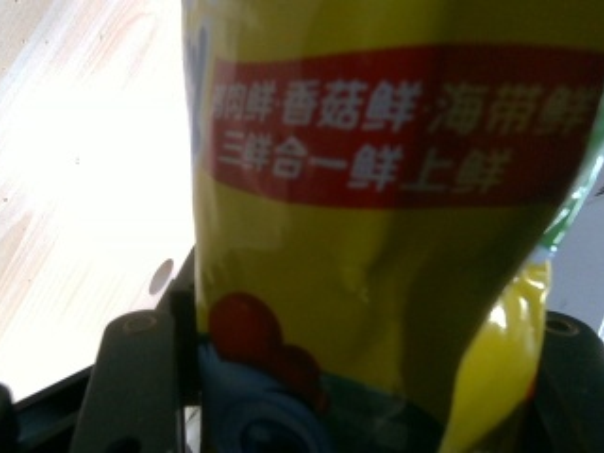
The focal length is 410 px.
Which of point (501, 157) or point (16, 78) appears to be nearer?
point (501, 157)

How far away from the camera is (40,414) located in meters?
0.07

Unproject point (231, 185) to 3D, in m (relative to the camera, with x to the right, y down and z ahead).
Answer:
(-0.011, -0.006, 0.062)

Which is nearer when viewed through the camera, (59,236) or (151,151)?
(59,236)

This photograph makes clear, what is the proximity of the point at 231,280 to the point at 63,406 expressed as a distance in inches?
1.47

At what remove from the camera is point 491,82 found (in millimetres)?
48

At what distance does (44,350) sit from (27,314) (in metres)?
0.06

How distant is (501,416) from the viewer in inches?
2.55

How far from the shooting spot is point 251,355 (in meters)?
0.06

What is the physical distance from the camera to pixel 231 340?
6.6 centimetres

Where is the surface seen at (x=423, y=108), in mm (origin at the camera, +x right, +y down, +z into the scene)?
(14, -14, 49)

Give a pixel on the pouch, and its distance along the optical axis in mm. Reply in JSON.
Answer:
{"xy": [376, 234], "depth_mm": 55}

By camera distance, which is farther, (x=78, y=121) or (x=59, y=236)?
(x=59, y=236)

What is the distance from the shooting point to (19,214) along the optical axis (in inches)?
9.58

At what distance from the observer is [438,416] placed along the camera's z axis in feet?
0.20

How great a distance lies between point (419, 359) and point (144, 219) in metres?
0.39

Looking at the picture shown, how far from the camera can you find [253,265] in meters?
0.06

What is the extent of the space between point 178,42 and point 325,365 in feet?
1.10
